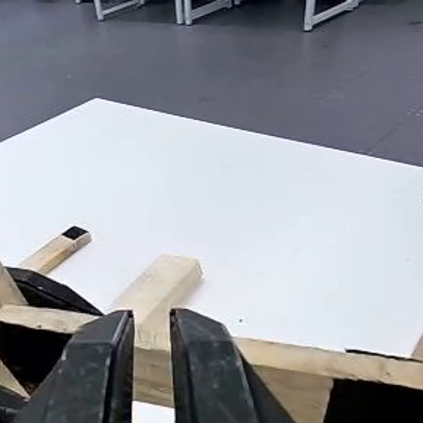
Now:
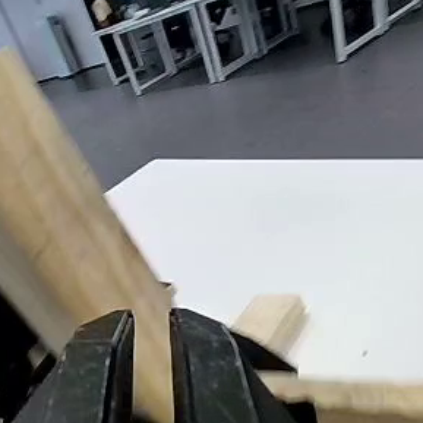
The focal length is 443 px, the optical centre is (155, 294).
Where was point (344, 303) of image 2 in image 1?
[236, 273]
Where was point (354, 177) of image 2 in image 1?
[276, 155]
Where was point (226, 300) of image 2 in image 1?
[134, 255]
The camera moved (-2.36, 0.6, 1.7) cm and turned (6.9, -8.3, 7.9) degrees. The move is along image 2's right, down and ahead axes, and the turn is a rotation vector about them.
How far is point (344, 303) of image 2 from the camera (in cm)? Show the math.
Same point in image 1: (236, 273)
Lens distortion: small
Corrected for the turn = (236, 273) rotated by (-6.9, 8.3, -7.9) degrees = (304, 311)
Parallax in x = 304 - 344 = -40 px
Pixels from centre = 304 - 155 = 149 px
Depth = (focal length × move right - pixels from centre × move ahead) / parallax = (443 × (-2.36) - 149 × 1.7) / (-40) = (-1045.48 - 253.3) / (-40) = -1298.78 / (-40) = 32.5 cm
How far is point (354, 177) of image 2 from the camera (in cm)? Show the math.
Same point in image 1: (276, 155)
Lens distortion: small
Corrected for the turn = (276, 155) rotated by (-6.9, 8.3, -7.9) degrees = (325, 187)
Parallax in x = 325 - 354 = -29 px
Pixels from centre = 325 - 155 = 170 px
Depth = (focal length × move right - pixels from centre × move ahead) / parallax = (443 × (-2.36) - 170 × 1.7) / (-29) = (-1045.48 - 289) / (-29) = -1334.48 / (-29) = 46.0 cm
